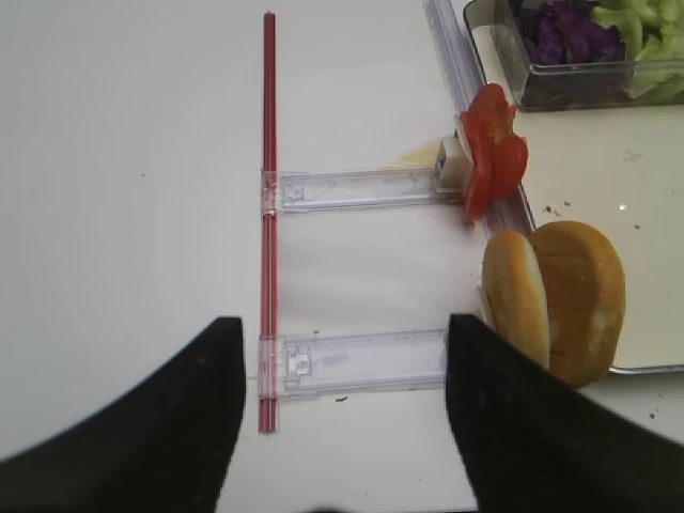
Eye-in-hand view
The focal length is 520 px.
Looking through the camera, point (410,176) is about 41.3 centimetres away.
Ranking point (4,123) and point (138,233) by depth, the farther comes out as point (4,123).
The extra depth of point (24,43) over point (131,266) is 13.2 centimetres.
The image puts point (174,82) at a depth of 47.1 centimetres.
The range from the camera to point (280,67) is 48.2 centimetres.
